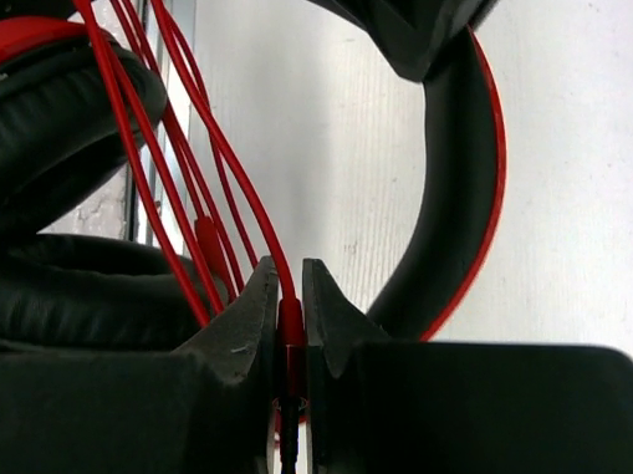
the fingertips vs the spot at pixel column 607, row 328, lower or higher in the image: higher
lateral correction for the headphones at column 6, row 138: left
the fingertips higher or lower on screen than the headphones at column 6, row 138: lower
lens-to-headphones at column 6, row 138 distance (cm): 13
